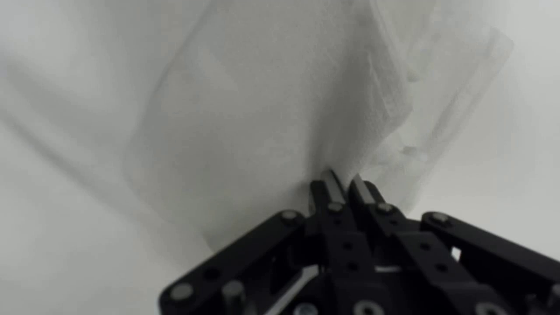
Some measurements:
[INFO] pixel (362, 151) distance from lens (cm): 15.4
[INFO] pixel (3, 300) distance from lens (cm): 20.4
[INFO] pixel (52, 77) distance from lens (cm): 16.1
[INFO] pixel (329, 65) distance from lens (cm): 15.0
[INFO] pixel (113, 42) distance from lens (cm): 16.1
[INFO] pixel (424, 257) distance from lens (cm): 9.4
